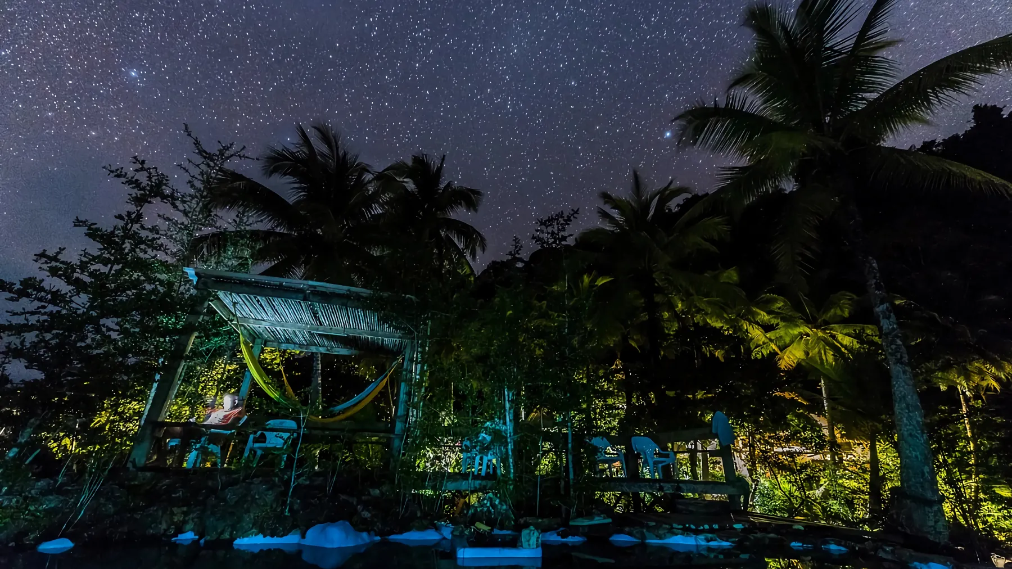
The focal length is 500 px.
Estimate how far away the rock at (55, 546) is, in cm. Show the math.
Edge pixels: (37, 551), (73, 542)
Physical size ≈ 37.0 cm
Apparent size = sqrt((73 - 37)^2 + (551 - 542)^2) = 37 px
Distance = focal length * physical size / apparent size = 500 * 37.0 / 37 = 500.0 cm
